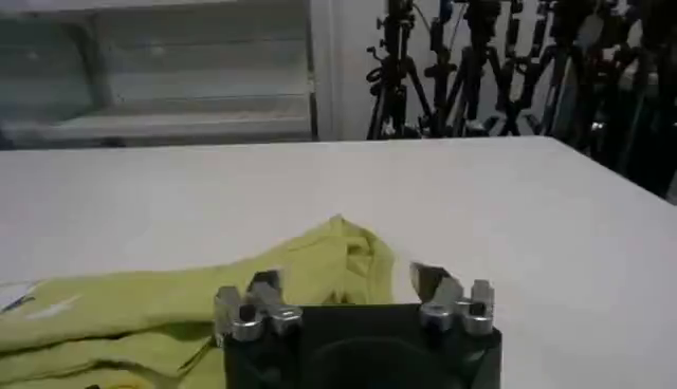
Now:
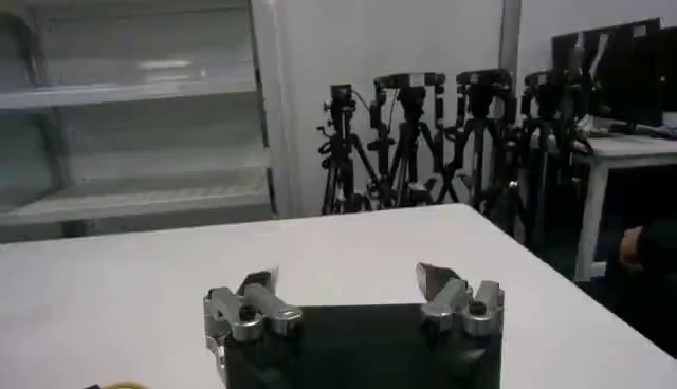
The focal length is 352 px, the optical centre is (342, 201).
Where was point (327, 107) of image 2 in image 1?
[381, 23]
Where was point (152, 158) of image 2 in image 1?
[191, 78]
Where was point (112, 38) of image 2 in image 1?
out of view
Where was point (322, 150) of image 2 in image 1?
[370, 78]
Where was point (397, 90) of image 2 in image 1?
[465, 5]
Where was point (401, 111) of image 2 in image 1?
[467, 33]
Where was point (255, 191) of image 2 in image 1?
[296, 117]
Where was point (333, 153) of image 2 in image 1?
[384, 79]
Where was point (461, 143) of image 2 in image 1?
[534, 77]
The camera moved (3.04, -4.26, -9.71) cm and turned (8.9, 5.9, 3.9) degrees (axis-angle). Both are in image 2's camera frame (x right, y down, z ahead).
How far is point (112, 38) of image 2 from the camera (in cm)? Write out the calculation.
Match in image 1: out of view, so can't triangulate
Depth ≈ 138.9 cm
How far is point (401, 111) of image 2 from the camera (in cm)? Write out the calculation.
Match in image 1: (467, 33)
Lens distortion: small
Without the rotation = (467, 33) rotated by (-8.9, -5.9, -3.9) degrees = (413, 93)
Shift in y = 93 - 111 = -18 px
Pixels from centre = 93 - 201 = -108 px
Depth = (focal length · move down - pixels from centre · move ahead) / shift = (352 · (-4.26) - (-108) · (-9.71)) / (-18) = (-1499.52 - 1048.68) / (-18) = -2548.2 / (-18) = 141.6 cm
